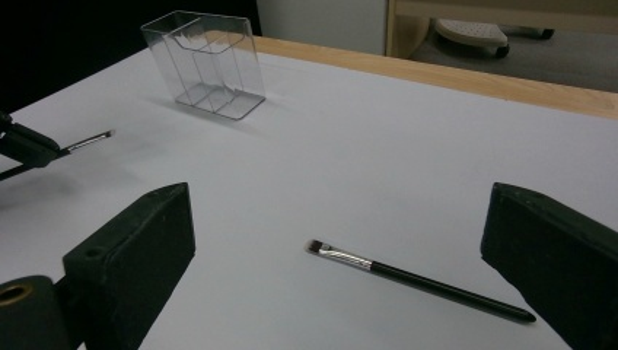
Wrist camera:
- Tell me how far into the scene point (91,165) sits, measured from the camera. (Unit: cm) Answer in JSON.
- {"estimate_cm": 35.4}
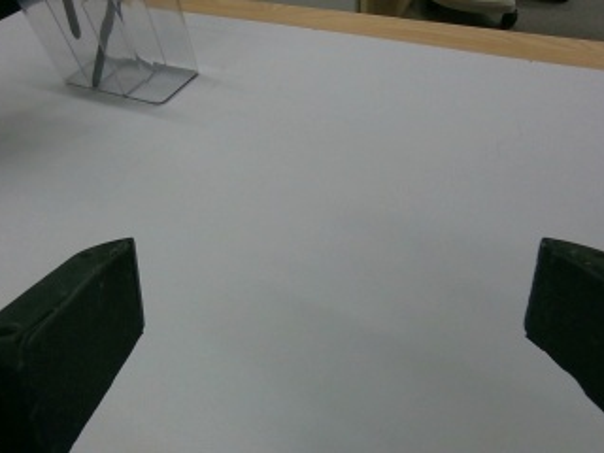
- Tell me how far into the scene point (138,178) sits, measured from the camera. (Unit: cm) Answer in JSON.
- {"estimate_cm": 28.5}
